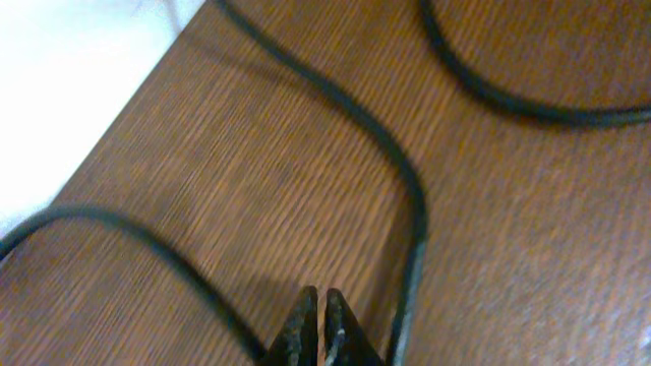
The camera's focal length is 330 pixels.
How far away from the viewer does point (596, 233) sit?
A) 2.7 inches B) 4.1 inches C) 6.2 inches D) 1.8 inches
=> B
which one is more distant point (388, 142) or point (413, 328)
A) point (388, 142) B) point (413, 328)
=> A
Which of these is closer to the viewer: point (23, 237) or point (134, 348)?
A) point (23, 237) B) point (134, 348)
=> B
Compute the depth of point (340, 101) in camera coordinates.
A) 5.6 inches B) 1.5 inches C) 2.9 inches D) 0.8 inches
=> A
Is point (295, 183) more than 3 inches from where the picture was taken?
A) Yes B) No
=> A
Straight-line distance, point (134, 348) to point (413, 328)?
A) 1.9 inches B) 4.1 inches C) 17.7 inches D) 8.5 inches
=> B
